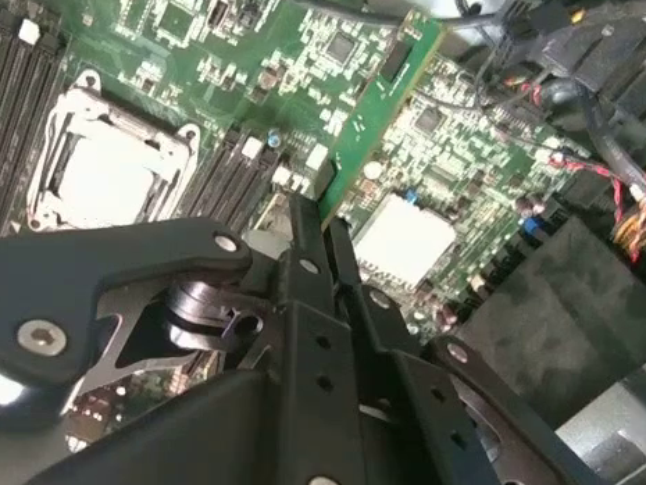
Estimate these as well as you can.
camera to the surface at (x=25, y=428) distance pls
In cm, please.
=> approximately 6.9cm
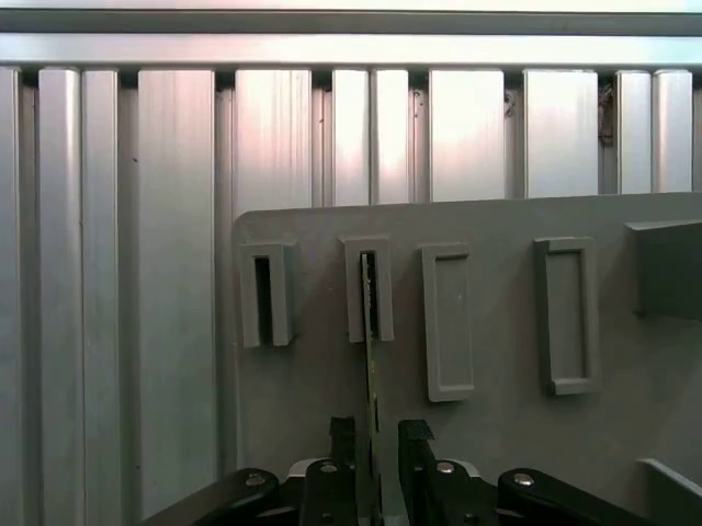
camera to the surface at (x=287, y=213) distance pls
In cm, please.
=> approximately 17.1cm
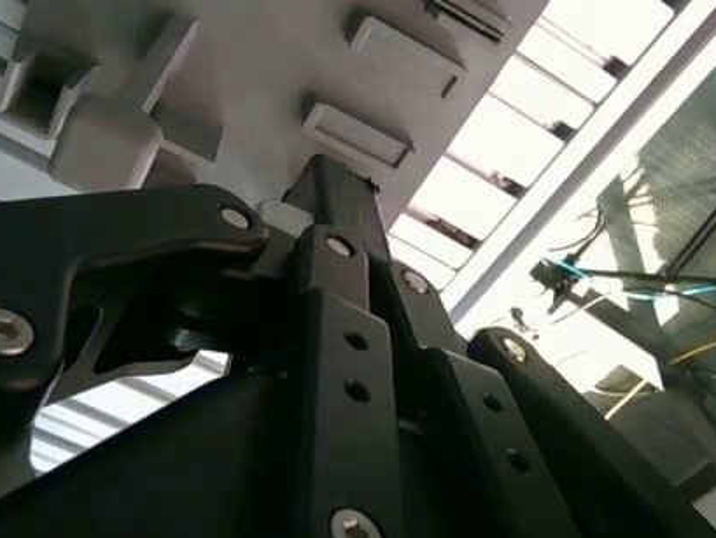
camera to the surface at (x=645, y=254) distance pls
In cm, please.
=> approximately 141.9cm
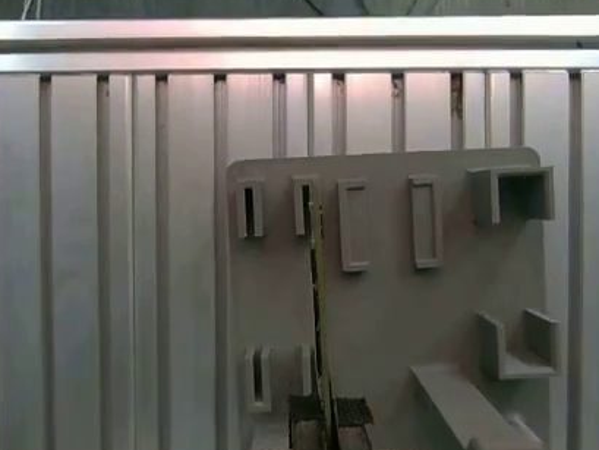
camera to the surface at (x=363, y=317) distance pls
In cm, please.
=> approximately 38.7cm
